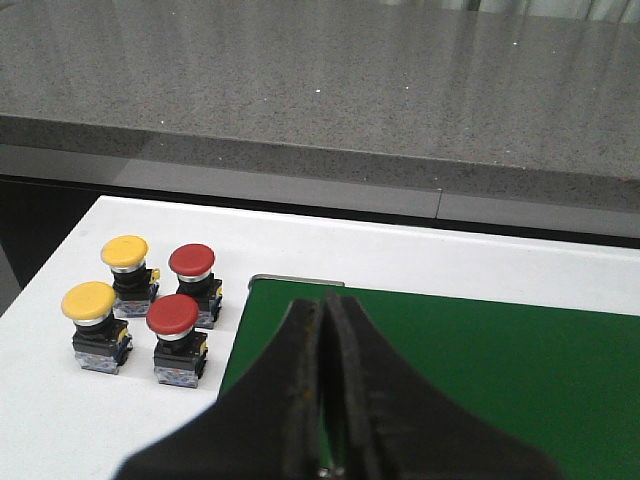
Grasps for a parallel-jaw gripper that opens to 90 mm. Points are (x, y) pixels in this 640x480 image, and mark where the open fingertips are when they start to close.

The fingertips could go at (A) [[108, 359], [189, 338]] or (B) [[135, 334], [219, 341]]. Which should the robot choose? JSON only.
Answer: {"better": "B", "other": "finger_hits_object"}

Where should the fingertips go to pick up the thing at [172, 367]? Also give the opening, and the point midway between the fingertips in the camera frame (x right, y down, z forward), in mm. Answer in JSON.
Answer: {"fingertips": [[137, 349], [215, 328]], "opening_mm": 59, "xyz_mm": [-112, 94, 385]}

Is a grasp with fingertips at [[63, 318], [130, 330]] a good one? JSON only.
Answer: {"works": true}

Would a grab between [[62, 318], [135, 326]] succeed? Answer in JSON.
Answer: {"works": true}

